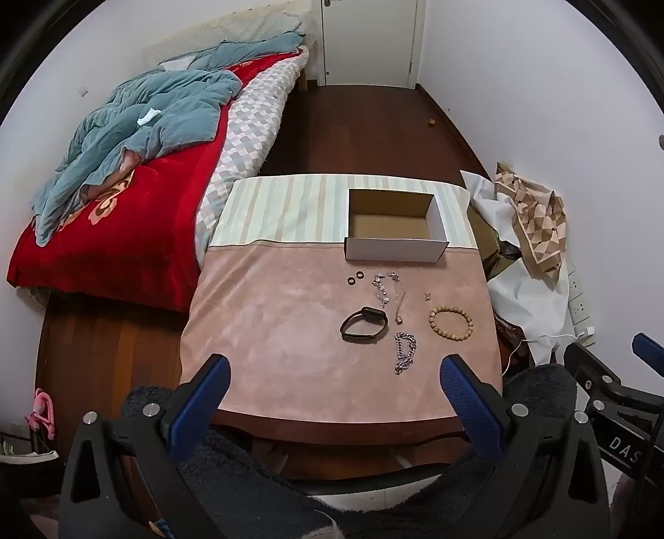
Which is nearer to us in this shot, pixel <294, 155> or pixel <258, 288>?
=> pixel <258, 288>
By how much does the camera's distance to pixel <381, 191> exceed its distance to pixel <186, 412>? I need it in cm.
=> 40.0 centimeters
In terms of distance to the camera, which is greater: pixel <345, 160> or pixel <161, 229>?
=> pixel <345, 160>
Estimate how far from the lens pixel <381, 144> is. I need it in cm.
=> 137.3 centimeters
